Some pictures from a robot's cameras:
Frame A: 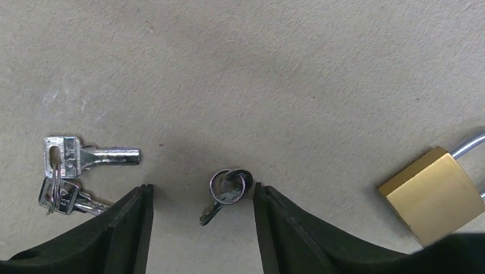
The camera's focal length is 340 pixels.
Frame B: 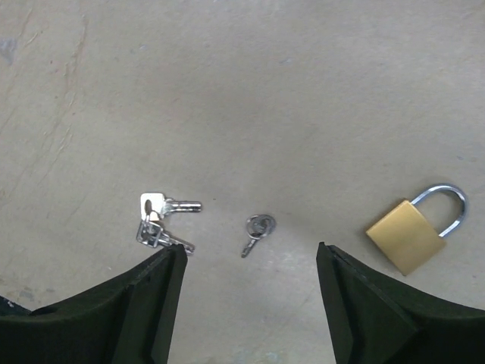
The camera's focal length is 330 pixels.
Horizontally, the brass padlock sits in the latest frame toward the right.
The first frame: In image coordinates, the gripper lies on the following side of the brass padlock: left.
